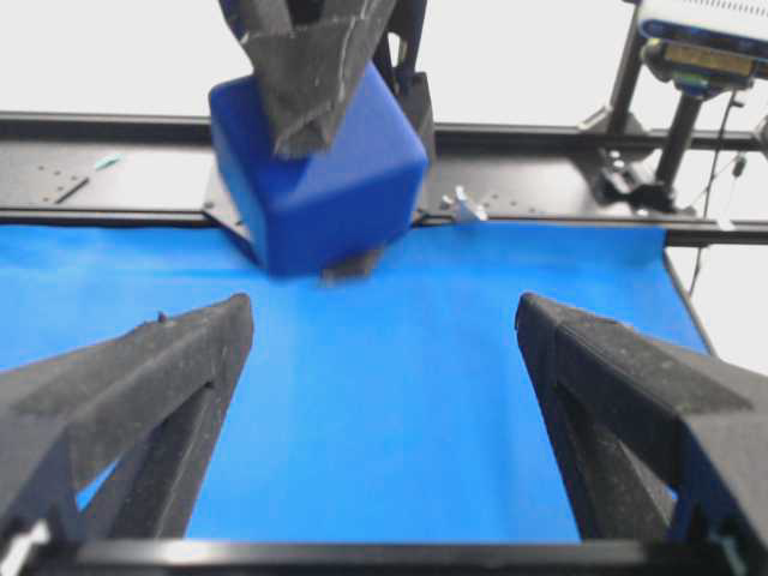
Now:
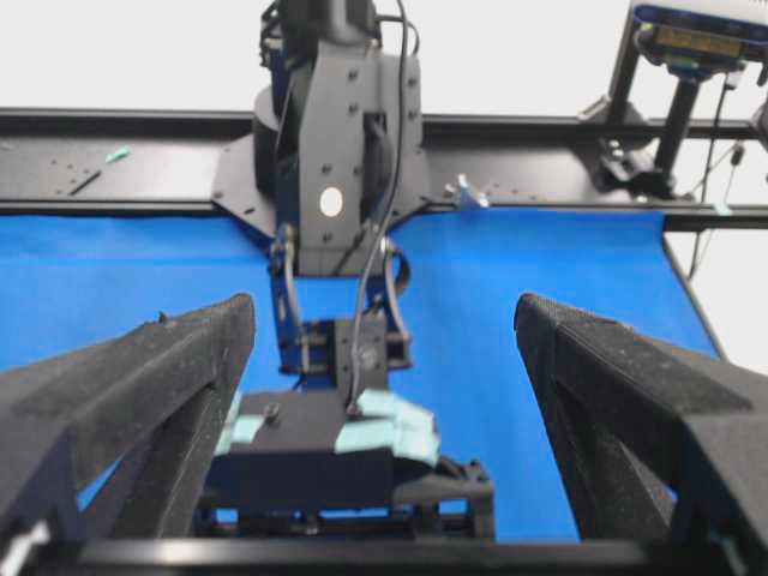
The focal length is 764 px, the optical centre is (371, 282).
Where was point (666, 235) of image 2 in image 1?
[667, 251]
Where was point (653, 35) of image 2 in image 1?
[661, 51]
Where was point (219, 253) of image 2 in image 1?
[209, 265]
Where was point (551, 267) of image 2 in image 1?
[550, 282]
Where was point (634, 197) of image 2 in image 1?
[634, 210]
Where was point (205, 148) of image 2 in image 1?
[196, 155]
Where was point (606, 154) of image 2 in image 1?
[607, 165]
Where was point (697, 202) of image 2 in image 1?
[699, 216]
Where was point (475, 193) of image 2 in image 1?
[473, 205]
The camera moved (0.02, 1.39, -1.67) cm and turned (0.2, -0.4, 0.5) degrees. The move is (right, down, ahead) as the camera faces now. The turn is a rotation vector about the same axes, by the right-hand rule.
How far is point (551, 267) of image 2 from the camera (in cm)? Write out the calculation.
In image 1: (550, 282)
Lens distortion: small
Without the rotation = (550, 282) rotated by (-0.2, 0.4, -0.5) degrees = (556, 283)
Parallax in y = 283 - 267 = 16 px
Pixels from centre = 283 - 282 = 1 px
Depth = (focal length * move down - pixels from centre * move ahead) / parallax = (764 * 1.39 - 1 * (-1.67)) / 16 = (1061.96 - (-1.67)) / 16 = 1063.63 / 16 = 66.5 cm
